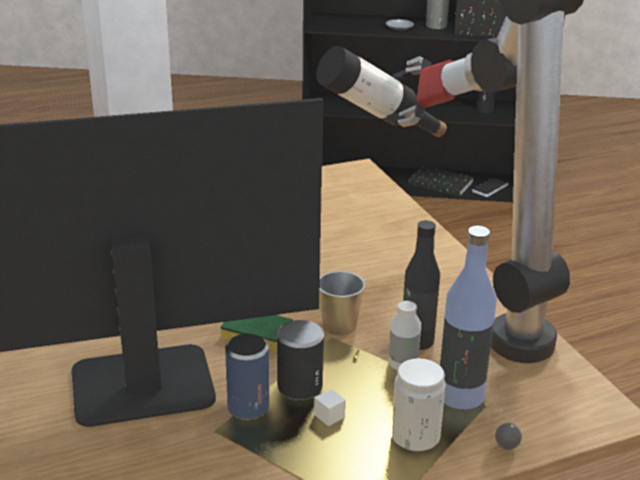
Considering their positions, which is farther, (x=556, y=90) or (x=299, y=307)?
(x=299, y=307)

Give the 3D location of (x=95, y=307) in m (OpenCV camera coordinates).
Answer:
(-0.342, 0.103, 1.444)

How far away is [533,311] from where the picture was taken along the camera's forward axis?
1.584m

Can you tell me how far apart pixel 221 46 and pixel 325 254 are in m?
2.820

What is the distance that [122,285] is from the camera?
140.8 cm

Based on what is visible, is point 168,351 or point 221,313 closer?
point 221,313

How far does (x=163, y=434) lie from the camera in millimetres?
1440

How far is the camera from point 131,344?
146.2cm

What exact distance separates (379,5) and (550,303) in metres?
1.259

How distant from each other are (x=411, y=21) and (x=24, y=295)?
2277 mm

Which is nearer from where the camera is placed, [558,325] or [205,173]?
[205,173]

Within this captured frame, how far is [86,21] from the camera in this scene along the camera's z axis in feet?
9.725

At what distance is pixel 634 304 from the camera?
2893mm

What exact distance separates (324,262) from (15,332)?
2.184 ft

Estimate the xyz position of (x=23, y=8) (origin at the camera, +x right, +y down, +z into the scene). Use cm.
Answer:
(-142.0, -110.9, 454.2)

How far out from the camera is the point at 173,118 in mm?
1331

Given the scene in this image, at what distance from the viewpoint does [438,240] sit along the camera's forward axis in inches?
77.91

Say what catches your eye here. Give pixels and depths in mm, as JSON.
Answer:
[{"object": "can", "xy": [247, 376], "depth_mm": 1423}]
